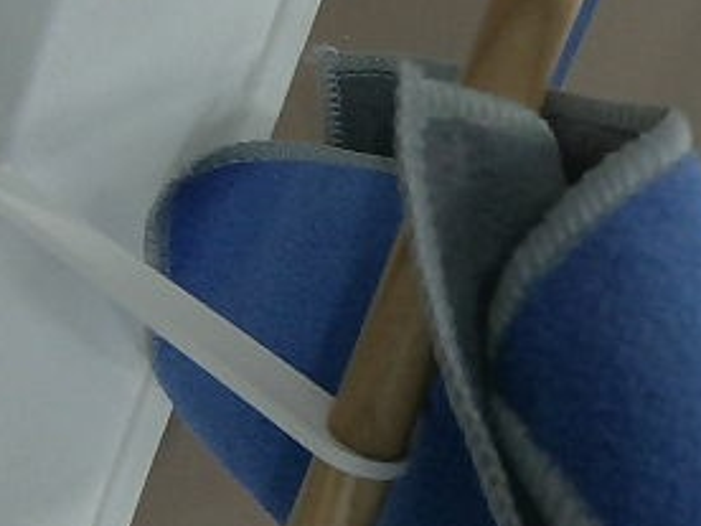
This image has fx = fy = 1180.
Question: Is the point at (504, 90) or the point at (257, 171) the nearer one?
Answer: Going with the point at (504, 90).

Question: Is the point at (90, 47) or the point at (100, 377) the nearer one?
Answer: Going with the point at (90, 47).

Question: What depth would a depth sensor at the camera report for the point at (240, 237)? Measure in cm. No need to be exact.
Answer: Depth: 29 centimeters.

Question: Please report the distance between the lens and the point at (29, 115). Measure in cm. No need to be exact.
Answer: Around 29 centimeters.

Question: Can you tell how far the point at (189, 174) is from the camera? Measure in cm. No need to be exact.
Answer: I'd estimate 32 centimeters.

